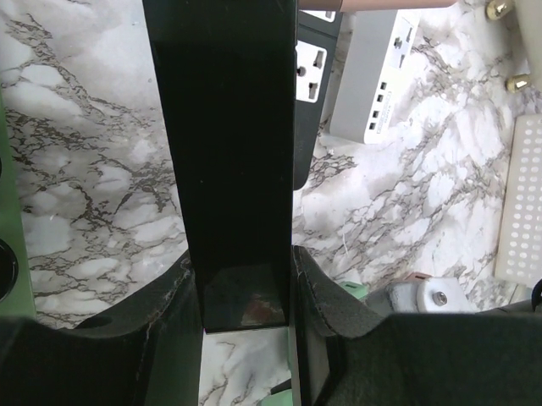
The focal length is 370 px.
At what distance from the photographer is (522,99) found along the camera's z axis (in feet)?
1.981

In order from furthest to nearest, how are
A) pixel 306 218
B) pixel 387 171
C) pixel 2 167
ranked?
pixel 387 171 > pixel 306 218 > pixel 2 167

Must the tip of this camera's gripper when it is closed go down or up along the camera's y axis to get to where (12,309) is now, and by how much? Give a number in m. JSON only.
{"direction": "down", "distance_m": 0.027}

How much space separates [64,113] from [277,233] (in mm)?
148

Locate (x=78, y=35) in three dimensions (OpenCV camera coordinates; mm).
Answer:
(-101, -88, 191)

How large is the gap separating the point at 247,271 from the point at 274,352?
215 millimetres

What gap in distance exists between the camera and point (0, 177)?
153 millimetres

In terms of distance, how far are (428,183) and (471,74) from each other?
169 millimetres

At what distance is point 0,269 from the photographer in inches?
6.06

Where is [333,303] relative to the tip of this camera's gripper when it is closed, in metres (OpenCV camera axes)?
(0.023, 0.003, -0.062)

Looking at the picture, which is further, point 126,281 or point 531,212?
point 531,212

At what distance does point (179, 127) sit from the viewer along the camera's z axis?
8.7 centimetres

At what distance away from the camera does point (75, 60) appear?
191 millimetres

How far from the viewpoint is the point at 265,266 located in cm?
11.5

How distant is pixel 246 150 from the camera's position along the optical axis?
3.67 inches

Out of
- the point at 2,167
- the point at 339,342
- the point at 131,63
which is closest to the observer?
the point at 339,342

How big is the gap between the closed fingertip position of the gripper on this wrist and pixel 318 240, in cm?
18.4

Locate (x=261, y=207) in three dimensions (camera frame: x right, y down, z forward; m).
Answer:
(-0.003, 0.001, 0.103)

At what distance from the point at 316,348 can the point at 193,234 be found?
4.8cm

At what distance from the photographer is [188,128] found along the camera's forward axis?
0.088 meters

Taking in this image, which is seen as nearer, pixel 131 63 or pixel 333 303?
pixel 333 303

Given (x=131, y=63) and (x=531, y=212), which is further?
(x=531, y=212)

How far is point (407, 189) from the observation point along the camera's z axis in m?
0.409

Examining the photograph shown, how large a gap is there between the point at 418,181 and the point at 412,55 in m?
0.137

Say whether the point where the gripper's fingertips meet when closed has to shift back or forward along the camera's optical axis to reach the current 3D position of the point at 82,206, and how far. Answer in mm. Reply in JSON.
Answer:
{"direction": "forward", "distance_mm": 52}

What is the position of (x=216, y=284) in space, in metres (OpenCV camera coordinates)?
(-0.017, 0.026, 0.116)

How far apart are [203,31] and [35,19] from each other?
153 millimetres
